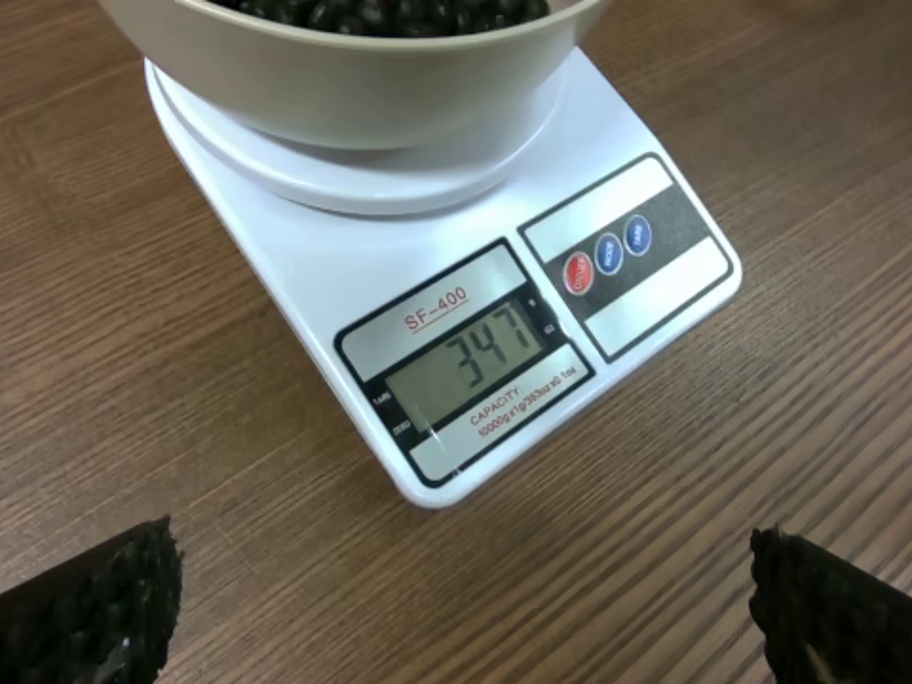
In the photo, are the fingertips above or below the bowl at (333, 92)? below
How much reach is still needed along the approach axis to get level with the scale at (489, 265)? approximately 0.125 meters
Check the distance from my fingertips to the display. approximately 0.107 meters
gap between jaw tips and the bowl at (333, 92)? approximately 0.104 meters
